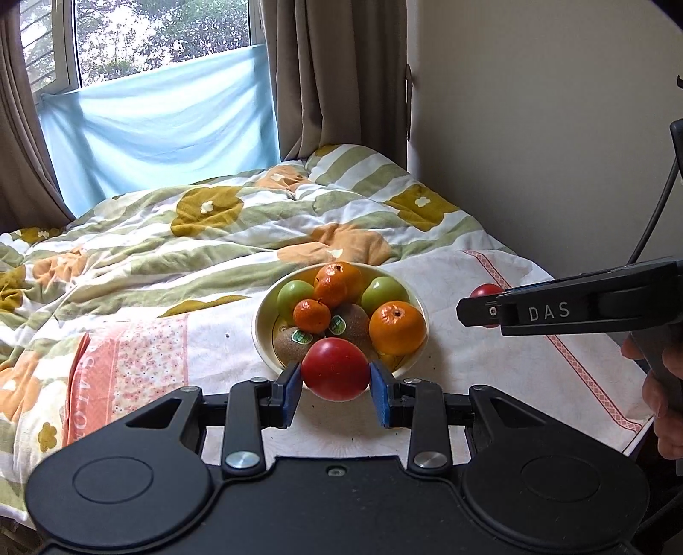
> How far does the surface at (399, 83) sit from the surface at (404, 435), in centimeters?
145.1
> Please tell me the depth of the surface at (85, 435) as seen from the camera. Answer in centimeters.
26.2
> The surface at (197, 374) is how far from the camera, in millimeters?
339
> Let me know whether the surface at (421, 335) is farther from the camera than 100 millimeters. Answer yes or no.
yes
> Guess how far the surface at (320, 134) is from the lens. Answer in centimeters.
119.2
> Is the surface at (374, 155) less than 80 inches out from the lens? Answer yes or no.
yes
